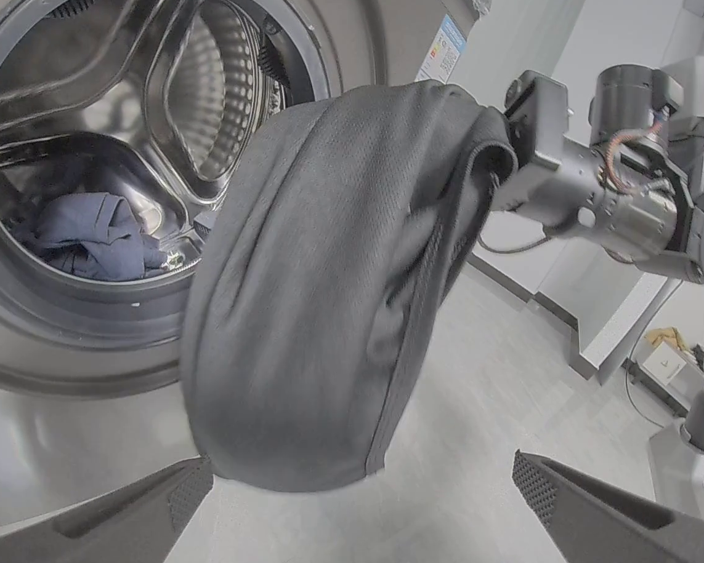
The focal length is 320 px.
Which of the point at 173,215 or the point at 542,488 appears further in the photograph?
the point at 173,215

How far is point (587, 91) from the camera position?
5.836 feet

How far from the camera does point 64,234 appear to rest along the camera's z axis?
0.868 feet

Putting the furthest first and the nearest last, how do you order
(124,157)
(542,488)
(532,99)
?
(124,157) → (532,99) → (542,488)

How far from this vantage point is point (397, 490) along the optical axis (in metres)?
0.560

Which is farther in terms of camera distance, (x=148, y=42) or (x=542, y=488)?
(x=148, y=42)

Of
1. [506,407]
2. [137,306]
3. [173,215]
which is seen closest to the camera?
[137,306]

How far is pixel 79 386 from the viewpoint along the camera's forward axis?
0.805 feet

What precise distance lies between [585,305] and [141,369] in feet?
8.746

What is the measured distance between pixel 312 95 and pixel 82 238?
0.273 m

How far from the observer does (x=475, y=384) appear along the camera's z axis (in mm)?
1032

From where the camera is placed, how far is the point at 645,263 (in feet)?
0.583

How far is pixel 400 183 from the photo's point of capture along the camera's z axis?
0.144 metres

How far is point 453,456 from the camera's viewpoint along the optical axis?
694 millimetres

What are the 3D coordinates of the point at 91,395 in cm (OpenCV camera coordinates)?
(-26.4, 11.1, 25.6)

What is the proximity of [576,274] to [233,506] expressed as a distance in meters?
2.718

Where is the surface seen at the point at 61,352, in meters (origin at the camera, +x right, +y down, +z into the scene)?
(-0.260, 0.060, 0.220)

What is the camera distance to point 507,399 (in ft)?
3.372

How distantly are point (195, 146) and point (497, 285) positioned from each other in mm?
2406

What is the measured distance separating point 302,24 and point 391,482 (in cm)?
71.7

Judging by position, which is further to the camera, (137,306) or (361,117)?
(137,306)

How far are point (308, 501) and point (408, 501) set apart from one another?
207mm

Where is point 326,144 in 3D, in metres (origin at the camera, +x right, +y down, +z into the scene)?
(-0.013, -0.070, 0.156)
